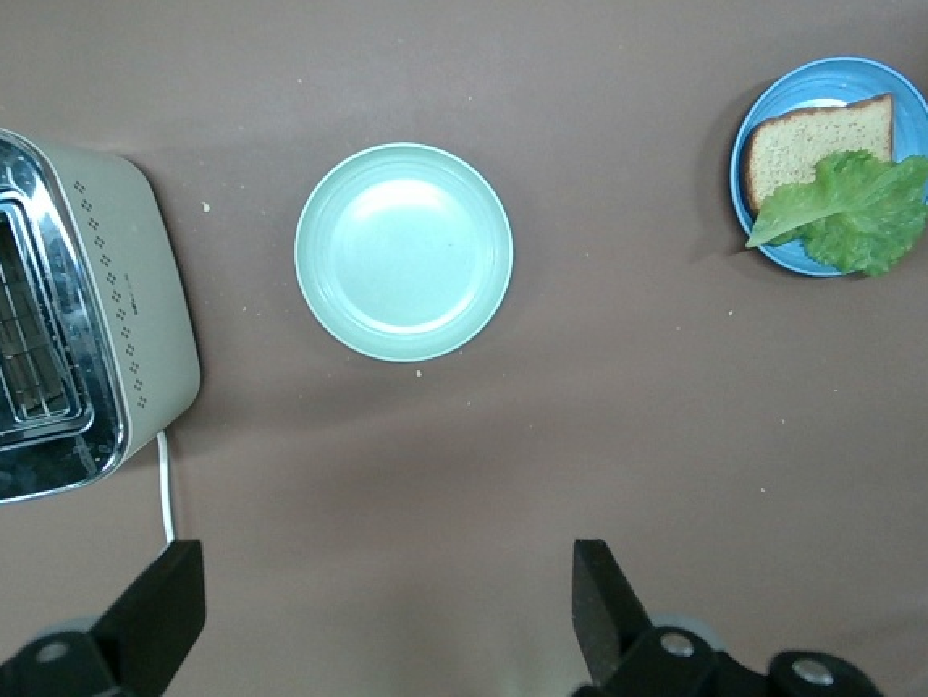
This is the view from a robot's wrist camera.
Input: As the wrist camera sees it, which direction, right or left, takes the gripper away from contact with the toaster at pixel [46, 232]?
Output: right
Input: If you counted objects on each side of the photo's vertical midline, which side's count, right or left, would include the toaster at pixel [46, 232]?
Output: left
